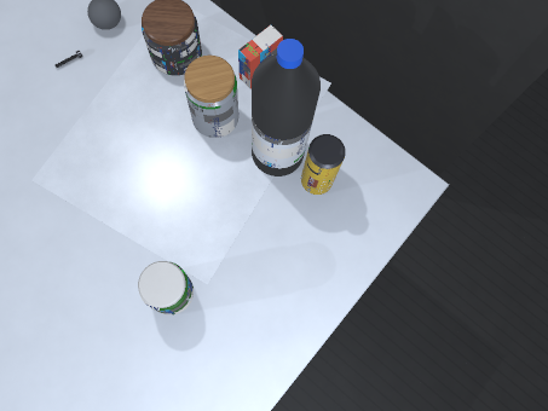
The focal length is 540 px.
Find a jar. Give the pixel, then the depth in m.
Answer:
(171,35), 0.842 m

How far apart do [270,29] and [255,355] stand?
510mm

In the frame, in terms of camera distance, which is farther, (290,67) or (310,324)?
(310,324)

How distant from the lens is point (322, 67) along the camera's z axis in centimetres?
155.8

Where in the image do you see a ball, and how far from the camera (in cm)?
(104, 12), 91.2 cm

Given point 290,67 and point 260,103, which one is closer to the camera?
point 290,67

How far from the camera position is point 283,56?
23.93 inches

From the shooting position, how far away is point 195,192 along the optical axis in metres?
0.88

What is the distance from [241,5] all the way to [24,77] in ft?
2.76

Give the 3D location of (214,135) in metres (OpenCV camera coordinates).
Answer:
(-0.098, -0.115, 0.898)

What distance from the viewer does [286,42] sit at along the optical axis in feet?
2.01

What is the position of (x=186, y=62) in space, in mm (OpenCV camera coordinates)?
(-145, -239, 905)

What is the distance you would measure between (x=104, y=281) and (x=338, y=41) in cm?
88.7

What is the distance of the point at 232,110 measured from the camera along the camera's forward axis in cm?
84.4

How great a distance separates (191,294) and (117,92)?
373 millimetres

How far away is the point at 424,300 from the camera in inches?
64.98

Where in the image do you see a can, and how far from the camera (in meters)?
[322, 163], 0.764 meters

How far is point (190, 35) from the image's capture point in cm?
85.8

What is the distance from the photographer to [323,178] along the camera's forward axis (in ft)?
2.65

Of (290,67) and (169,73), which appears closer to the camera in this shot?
(290,67)
